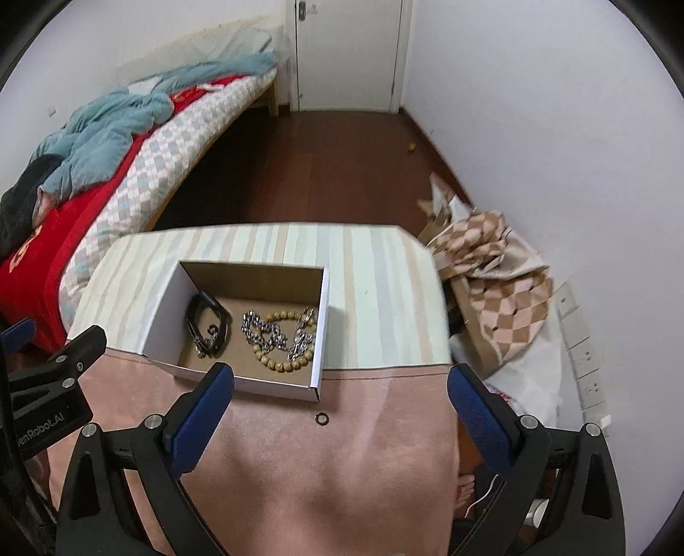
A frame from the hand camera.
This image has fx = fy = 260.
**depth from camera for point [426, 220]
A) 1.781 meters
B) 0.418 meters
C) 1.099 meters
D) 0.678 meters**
C

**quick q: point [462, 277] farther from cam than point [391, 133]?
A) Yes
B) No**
B

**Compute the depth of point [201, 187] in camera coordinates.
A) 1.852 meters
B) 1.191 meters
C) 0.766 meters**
B

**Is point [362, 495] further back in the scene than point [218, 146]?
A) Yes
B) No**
B

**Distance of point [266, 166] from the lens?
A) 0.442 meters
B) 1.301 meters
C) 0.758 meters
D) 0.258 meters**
B

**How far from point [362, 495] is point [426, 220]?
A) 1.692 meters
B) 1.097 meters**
B

